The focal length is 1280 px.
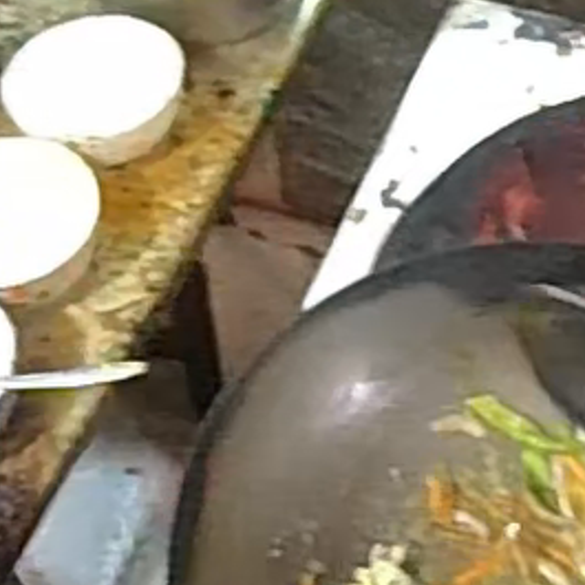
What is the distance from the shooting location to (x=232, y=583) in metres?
0.566

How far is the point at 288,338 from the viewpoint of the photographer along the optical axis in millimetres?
599

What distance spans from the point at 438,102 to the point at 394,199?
0.096 metres

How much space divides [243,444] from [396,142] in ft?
1.180

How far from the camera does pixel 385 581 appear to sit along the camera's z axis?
0.609 metres

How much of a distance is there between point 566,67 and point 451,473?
1.294ft

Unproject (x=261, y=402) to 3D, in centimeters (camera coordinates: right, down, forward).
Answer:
(-1.4, 5.1, 59.2)

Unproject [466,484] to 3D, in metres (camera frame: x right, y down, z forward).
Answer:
(0.088, 0.097, 0.642)

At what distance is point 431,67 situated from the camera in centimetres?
93.2

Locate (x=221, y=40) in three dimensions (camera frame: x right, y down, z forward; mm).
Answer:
(-48, -175, 901)

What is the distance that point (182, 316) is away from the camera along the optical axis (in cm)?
145.5

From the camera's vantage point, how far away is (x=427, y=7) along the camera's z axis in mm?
1079

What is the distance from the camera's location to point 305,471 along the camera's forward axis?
60.8 centimetres

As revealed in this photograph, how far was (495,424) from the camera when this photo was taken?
64.5 centimetres

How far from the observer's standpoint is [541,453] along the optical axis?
63.8 centimetres

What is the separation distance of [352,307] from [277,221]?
0.714 metres
